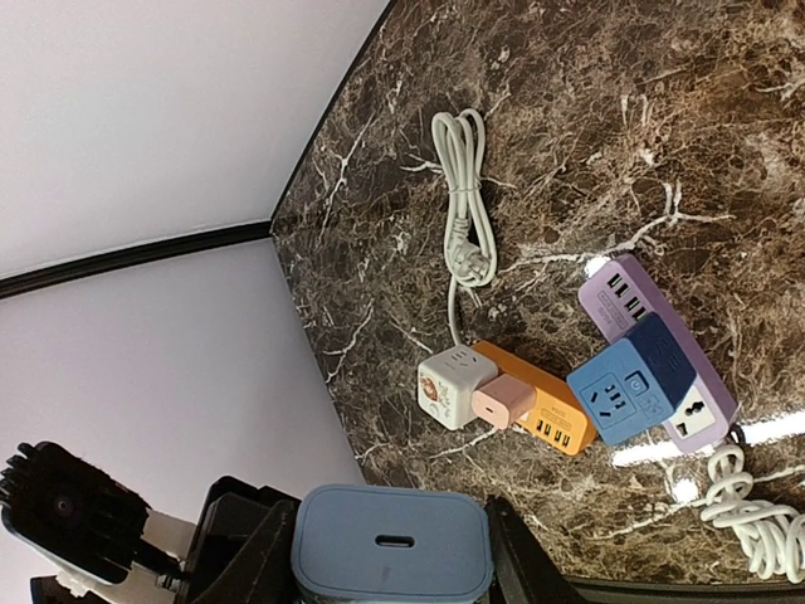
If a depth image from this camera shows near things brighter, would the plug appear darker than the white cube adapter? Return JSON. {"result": "no"}
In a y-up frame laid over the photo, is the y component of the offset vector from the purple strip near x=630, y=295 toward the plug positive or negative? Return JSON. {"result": "negative"}
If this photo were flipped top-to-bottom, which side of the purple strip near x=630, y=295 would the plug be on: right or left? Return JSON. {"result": "left"}
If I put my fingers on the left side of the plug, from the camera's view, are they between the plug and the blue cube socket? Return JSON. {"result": "no"}
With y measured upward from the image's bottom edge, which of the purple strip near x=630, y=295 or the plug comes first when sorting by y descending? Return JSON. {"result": "the purple strip"}
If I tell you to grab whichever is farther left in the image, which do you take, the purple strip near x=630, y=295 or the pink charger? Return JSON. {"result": "the pink charger"}
